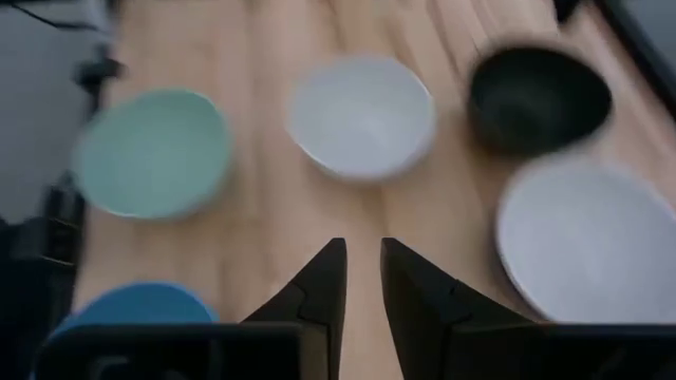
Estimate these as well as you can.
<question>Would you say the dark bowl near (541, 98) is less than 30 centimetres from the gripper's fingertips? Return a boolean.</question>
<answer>False</answer>
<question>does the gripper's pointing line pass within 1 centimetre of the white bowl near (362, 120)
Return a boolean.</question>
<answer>False</answer>
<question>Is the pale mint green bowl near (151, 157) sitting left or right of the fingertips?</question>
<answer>Left.</answer>
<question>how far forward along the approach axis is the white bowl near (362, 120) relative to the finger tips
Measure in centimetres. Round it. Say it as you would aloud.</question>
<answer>Thirty-two centimetres.</answer>
